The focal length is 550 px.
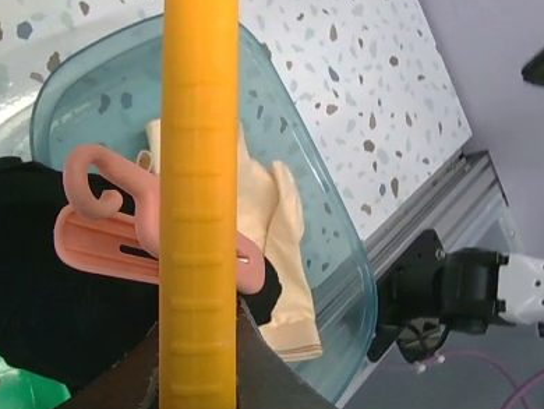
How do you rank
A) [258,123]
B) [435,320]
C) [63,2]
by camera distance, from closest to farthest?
1. [63,2]
2. [258,123]
3. [435,320]

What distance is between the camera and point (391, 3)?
755mm

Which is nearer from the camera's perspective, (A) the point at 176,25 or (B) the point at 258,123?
(A) the point at 176,25

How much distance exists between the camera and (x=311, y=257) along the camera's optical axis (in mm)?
610

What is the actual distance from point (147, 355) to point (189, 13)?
0.196ft

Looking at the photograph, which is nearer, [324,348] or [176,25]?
[176,25]

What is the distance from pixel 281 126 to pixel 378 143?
0.534 ft

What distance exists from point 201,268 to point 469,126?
83.8 centimetres

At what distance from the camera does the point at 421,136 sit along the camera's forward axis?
2.508ft

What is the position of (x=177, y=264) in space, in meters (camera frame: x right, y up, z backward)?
(-0.013, -0.008, -0.075)

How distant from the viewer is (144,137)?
0.49 meters

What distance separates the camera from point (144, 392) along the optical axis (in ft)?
0.27

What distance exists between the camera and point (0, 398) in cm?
38.7

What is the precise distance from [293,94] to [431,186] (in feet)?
0.89

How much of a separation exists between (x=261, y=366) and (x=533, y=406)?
0.91 metres

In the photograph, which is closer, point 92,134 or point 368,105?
point 92,134

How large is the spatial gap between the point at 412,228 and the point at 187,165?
2.248ft

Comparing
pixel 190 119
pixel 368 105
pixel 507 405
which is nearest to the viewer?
pixel 190 119

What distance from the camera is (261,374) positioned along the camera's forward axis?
8.9cm

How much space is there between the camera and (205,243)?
75mm

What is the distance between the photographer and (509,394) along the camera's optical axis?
0.82 metres

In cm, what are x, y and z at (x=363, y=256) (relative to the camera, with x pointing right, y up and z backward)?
(9.2, -5.3, -55.9)

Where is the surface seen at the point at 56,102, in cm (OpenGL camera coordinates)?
(-14.5, 6.8, -35.7)
